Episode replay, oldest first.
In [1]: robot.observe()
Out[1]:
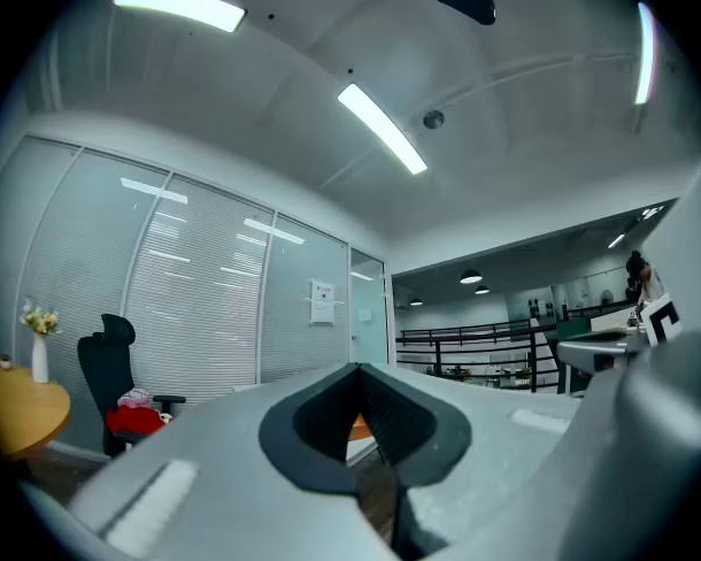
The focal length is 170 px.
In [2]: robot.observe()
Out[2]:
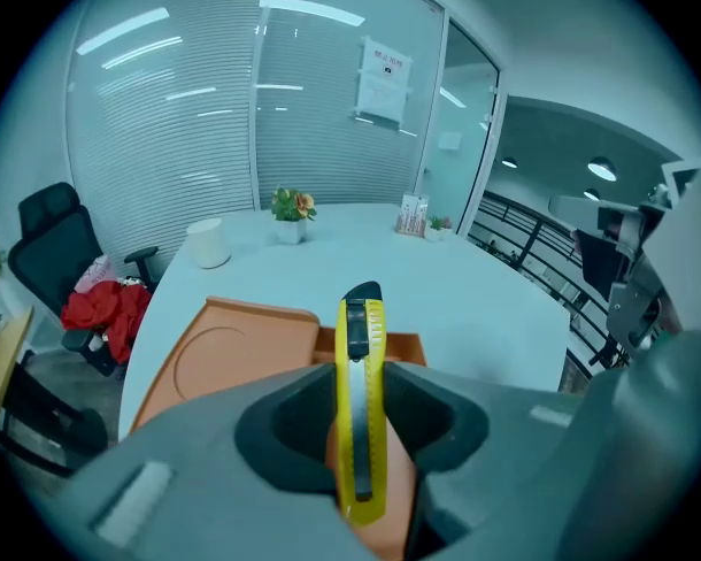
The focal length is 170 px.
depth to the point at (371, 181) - 3 ft.
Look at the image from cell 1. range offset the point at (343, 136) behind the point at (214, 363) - 3 ft.
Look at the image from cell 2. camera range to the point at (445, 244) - 2 ft.
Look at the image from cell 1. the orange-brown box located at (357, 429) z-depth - 2 ft.
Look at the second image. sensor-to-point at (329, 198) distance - 3 ft.
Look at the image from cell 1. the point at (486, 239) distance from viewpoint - 7 ft.
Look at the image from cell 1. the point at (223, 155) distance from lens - 4 ft.
